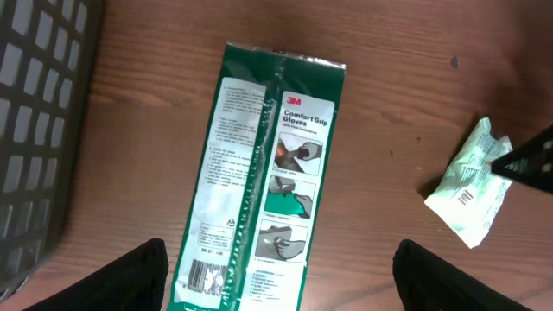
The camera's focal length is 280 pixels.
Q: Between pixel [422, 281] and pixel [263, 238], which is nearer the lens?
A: pixel [422, 281]
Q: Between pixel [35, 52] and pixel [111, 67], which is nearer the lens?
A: pixel [35, 52]
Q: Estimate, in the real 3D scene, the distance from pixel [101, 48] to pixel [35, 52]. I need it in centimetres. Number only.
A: 9.4
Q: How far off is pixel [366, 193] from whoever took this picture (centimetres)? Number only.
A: 31.7
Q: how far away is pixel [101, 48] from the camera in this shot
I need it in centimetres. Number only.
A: 30.1
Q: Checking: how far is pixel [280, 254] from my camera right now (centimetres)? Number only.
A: 28.9
